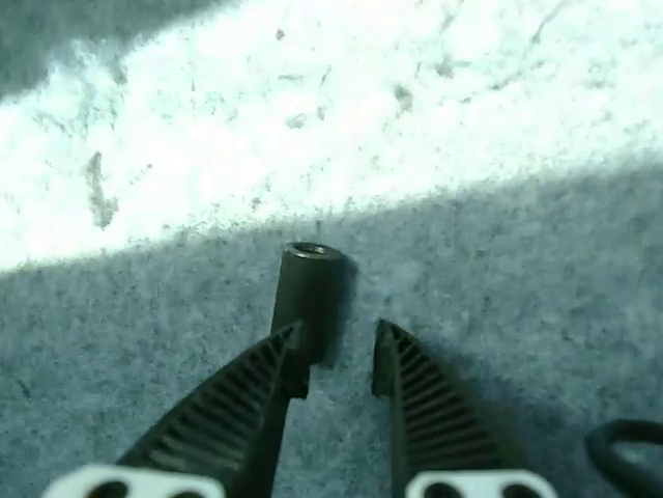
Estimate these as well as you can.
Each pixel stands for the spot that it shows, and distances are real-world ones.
[request] What distance is there between point (88,66) and point (349,369)?
[reply] 14.5 cm
[request] Depth check: which is nearer the camera, point (620,292) or point (156,370)?
[reply] point (620,292)
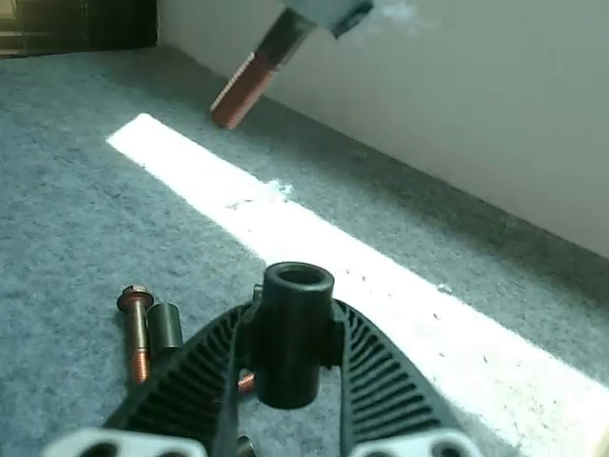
[request] What distance is there between point (104,276) and point (304,188)?
[reply] 20.1 cm
[request] Depth check: which is nearer the camera, point (51,280) or point (120,227)?
[reply] point (51,280)
